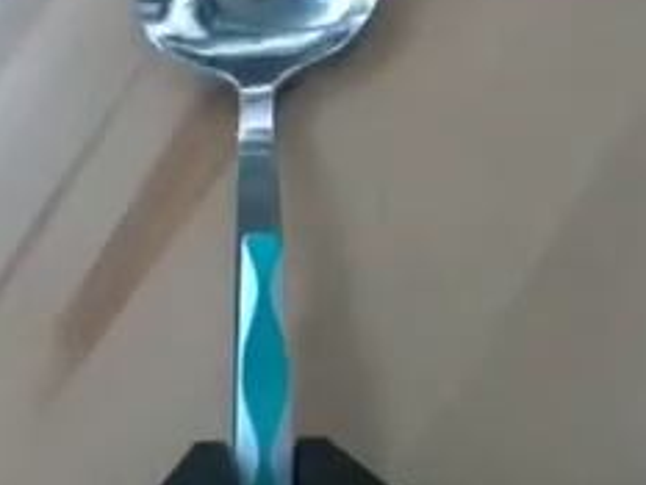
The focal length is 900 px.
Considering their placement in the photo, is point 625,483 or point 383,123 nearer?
point 625,483

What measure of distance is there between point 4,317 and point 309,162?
4.5cm

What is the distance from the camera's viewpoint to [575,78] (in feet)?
0.388

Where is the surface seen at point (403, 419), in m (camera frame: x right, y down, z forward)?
(0.009, 0.020, 0.104)

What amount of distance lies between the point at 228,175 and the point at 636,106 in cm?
5.0

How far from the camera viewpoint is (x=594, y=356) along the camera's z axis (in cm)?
10.5

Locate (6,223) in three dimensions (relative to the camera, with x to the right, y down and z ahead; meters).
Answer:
(-0.044, -0.003, 0.121)

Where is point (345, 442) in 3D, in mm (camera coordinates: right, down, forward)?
(2, 23, 104)

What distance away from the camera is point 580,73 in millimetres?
118

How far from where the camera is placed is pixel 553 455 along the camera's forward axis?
0.331ft

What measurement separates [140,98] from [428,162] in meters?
0.041

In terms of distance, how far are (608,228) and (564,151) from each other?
11 millimetres

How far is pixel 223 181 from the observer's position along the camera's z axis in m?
0.119

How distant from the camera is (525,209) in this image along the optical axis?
113 millimetres

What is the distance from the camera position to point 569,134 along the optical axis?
0.379 ft

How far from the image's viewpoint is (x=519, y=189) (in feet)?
0.373

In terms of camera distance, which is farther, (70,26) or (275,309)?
(70,26)

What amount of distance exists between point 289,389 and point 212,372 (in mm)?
11

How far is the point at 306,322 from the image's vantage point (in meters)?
0.110
